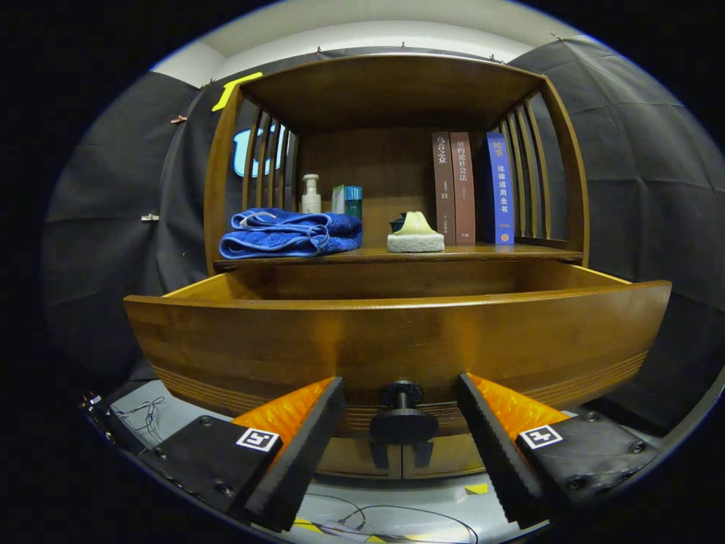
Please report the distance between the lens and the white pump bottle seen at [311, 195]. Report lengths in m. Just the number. 0.514
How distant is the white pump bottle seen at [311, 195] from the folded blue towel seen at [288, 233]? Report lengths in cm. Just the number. 25.0
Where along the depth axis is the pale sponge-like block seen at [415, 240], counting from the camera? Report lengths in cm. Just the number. 29.2
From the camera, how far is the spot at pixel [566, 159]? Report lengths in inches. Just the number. 9.3
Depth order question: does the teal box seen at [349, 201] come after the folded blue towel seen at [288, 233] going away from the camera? yes
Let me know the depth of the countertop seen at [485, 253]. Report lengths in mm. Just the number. 264
